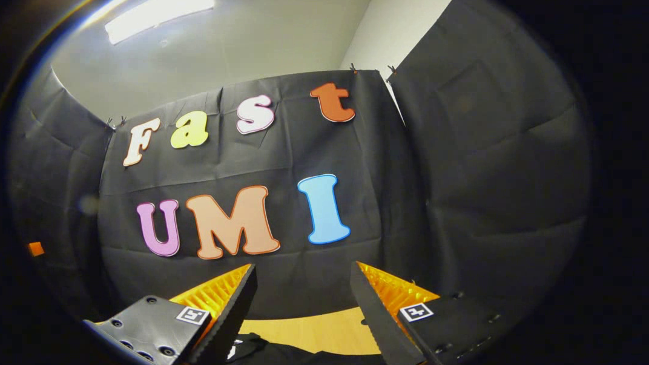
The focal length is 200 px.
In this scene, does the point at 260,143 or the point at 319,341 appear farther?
the point at 260,143

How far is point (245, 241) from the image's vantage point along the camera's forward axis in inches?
26.79

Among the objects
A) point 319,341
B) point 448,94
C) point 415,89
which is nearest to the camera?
point 319,341

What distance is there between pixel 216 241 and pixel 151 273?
0.401 meters

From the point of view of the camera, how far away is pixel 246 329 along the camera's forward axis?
1.607ft

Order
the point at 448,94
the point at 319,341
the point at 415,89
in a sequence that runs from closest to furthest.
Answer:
the point at 319,341 < the point at 448,94 < the point at 415,89

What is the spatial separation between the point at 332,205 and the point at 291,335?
0.577 metres

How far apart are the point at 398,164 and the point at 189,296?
3.003 ft

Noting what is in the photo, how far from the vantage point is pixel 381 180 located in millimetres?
835

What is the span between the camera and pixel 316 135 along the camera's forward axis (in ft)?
2.829

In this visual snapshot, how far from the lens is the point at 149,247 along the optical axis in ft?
1.884

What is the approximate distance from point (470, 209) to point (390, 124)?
1.922ft

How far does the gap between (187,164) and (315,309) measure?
901 millimetres

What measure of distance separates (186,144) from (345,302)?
107.5 centimetres

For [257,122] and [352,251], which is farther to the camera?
[257,122]

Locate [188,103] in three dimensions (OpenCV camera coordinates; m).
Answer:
(-0.779, -0.558, 0.896)

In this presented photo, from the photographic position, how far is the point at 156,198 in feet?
2.205

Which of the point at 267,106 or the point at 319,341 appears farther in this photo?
the point at 267,106

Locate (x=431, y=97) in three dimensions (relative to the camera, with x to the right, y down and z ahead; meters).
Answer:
(0.497, -0.439, 0.739)

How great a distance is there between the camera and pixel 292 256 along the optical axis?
2.240 feet

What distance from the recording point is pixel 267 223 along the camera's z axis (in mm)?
718

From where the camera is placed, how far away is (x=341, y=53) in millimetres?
1382

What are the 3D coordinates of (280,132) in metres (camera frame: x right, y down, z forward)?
(-0.189, -0.257, 0.849)
